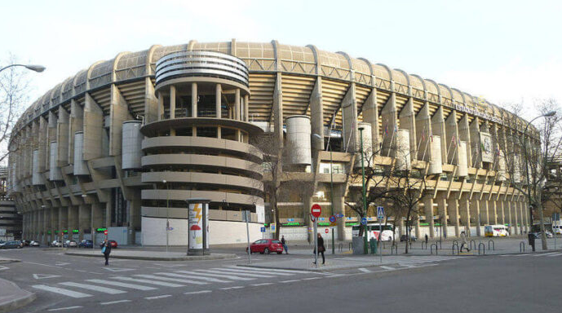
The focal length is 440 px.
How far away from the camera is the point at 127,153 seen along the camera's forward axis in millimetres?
63136

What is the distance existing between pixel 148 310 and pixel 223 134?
186 ft

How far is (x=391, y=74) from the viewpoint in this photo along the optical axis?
75856mm

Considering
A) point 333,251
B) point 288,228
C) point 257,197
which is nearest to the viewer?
point 333,251

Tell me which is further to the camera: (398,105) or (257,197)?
(398,105)

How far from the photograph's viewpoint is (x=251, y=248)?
1427 inches

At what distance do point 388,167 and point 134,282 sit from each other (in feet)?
200

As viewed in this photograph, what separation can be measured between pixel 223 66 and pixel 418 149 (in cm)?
3835

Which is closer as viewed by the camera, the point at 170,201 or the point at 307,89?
the point at 170,201

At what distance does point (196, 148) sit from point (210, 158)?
300 cm

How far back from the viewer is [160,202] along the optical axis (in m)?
60.0

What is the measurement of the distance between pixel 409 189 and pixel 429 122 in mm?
50392

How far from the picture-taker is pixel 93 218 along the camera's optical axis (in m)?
72.0

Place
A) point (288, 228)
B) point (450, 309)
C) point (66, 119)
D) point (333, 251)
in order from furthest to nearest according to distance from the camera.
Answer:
1. point (66, 119)
2. point (288, 228)
3. point (333, 251)
4. point (450, 309)

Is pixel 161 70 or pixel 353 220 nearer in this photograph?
pixel 161 70

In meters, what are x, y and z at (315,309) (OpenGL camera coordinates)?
(0.66, -2.96, -8.60)

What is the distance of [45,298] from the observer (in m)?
11.1

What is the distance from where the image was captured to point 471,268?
55.7ft

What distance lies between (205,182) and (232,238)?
311 inches

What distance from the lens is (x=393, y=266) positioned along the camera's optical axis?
1950 cm

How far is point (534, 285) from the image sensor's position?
1146 centimetres

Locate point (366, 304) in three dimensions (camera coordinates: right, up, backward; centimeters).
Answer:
(174, -301, -903)

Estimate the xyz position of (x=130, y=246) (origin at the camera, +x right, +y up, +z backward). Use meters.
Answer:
(-19.94, -11.97, -58.93)
